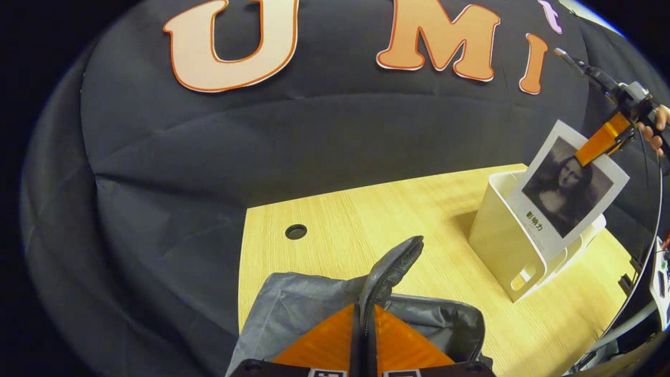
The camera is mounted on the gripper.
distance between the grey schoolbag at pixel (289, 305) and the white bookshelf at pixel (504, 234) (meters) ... 0.445
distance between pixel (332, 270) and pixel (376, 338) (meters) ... 0.394
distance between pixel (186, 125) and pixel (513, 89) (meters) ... 0.949
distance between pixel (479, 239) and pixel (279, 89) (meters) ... 0.601
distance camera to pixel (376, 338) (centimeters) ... 8.7
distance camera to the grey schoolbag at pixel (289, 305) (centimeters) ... 34.8
